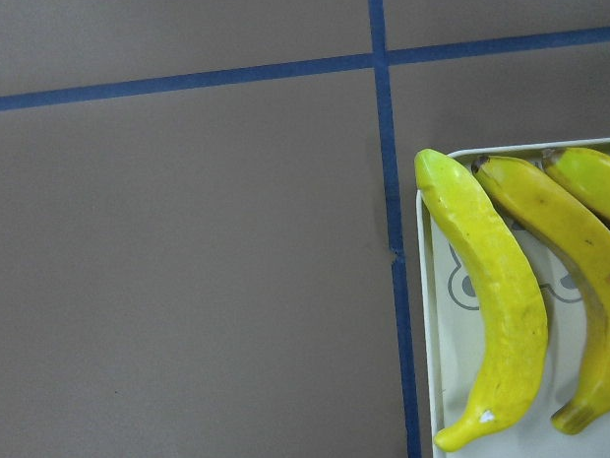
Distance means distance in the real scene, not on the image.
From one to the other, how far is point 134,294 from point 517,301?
0.866ft

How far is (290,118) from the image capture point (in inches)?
12.70

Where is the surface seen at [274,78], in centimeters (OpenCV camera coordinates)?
(-2.2, -10.5, 32.2)

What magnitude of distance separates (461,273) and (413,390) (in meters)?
0.092

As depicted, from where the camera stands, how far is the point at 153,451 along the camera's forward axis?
343mm

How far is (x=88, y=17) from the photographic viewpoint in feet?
1.068

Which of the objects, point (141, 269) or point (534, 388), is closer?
point (534, 388)

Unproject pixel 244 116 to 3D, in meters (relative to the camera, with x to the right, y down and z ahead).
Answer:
(-0.043, -0.079, 0.324)

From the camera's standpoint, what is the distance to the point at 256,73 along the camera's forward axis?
32.2cm

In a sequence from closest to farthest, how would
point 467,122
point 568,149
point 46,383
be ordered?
point 568,149
point 467,122
point 46,383

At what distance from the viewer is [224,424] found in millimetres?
339

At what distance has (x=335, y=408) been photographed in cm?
33.4

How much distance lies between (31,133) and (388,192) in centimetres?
26.1

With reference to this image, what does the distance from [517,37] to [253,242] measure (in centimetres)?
22.9

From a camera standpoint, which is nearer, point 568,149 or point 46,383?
point 568,149

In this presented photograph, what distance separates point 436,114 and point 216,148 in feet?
0.509

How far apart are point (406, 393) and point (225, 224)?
17.9cm

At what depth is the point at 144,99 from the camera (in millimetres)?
327

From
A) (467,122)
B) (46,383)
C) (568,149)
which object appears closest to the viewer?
(568,149)

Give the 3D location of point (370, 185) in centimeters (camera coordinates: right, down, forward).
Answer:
(4.6, -3.0, 32.3)

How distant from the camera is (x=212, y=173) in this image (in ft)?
1.076

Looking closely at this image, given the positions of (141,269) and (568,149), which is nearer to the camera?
(568,149)

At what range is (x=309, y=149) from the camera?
32.3 centimetres
